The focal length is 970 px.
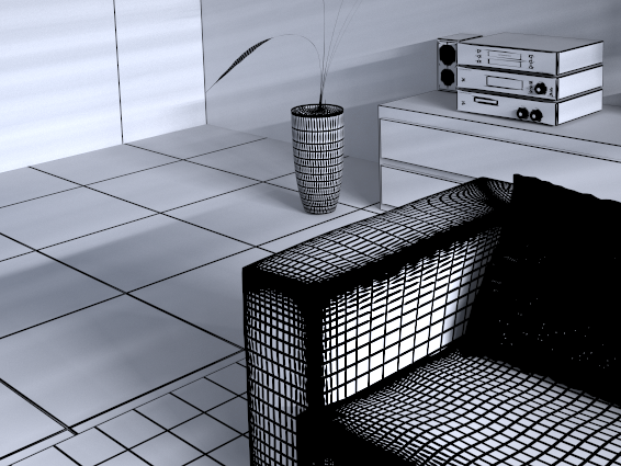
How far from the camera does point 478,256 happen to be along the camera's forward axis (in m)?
2.32

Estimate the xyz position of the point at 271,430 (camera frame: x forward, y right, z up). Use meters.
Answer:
(2.14, -0.09, -0.41)

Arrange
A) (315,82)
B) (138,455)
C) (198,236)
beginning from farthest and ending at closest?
(315,82), (198,236), (138,455)

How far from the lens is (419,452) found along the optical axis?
186 cm

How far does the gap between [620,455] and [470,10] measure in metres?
2.71

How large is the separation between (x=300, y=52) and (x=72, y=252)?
1.85m

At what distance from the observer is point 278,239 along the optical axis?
12.5ft

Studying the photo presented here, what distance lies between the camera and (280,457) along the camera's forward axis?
2136 millimetres

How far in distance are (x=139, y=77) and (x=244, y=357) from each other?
9.07 ft

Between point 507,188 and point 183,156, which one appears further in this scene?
point 183,156

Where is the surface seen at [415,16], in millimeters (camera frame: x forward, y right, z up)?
(4419, 489, 990)

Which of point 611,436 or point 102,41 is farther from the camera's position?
point 102,41

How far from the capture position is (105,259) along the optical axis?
12.0 ft

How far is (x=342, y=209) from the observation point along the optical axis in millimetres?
4149

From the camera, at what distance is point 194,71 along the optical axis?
554 centimetres

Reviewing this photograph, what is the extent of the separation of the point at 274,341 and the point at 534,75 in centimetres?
190

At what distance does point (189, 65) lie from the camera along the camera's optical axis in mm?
5503

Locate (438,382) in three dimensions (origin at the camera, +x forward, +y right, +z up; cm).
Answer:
(213, 26, -30)

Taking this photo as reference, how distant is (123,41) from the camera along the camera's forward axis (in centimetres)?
514

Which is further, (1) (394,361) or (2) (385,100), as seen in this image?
(2) (385,100)

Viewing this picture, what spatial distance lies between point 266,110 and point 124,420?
9.73 feet

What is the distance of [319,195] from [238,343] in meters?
1.16

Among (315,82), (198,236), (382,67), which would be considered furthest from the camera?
(315,82)
